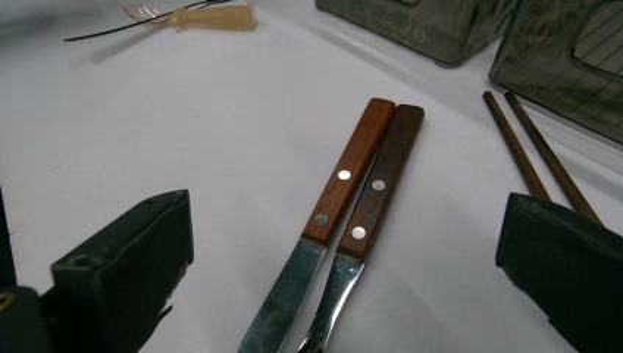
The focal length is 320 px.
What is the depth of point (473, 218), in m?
0.144
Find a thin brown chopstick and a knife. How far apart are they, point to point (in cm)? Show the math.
Thin brown chopstick: at (578, 202), depth ≈ 14.2 cm
Knife: at (362, 231), depth ≈ 13.5 cm
Offset in the image plane ≈ 9.9 cm
Depth offset = 14.2 − 13.5 = 0.7 cm
Total distance = √(offset in the image plane² + depth offset²) = √(9.9² + 0.7²) = 9.9 cm
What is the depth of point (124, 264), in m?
0.056
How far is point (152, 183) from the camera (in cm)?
17.9
